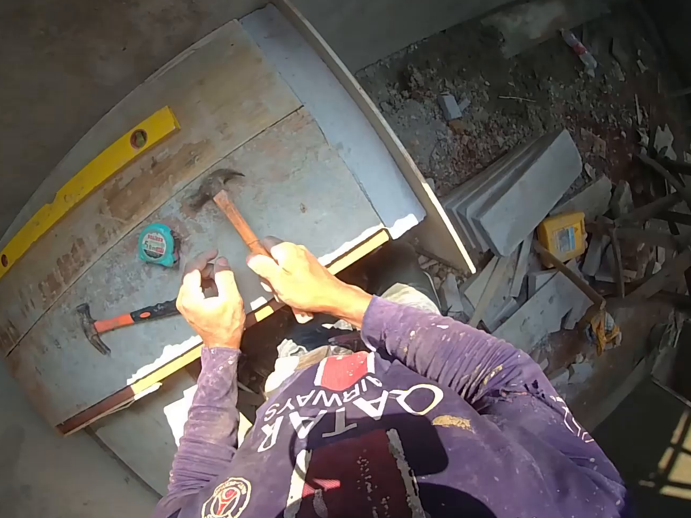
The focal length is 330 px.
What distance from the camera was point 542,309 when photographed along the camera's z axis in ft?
4.593

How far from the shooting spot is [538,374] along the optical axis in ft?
0.994

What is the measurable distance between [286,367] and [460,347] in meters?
0.334

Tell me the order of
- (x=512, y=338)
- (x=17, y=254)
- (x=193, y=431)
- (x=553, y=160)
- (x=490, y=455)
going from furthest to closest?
(x=512, y=338) > (x=553, y=160) > (x=17, y=254) > (x=193, y=431) > (x=490, y=455)

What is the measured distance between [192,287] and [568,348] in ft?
6.987

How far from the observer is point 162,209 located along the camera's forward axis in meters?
0.471

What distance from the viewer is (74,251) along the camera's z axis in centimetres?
45.5

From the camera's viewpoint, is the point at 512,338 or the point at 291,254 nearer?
the point at 291,254

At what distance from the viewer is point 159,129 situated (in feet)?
1.409

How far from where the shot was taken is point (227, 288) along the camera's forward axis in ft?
1.320

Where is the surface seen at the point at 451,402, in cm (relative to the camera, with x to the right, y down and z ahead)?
(9.8, 12.7, 26.2)

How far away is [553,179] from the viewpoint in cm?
105.9

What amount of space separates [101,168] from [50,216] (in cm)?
15.8

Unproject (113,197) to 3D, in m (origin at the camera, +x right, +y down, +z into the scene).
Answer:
(-0.394, -0.106, 0.451)

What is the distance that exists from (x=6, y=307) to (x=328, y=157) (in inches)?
31.77

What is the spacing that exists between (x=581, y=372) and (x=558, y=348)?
0.856ft

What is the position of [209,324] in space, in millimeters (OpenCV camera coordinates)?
(-167, 83, 377)

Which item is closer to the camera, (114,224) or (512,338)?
(114,224)

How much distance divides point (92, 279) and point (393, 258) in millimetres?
697

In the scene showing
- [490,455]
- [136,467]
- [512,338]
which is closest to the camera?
[490,455]

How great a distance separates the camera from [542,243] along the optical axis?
1.360 metres

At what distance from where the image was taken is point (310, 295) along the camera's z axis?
0.394 metres

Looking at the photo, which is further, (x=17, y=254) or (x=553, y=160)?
(x=553, y=160)
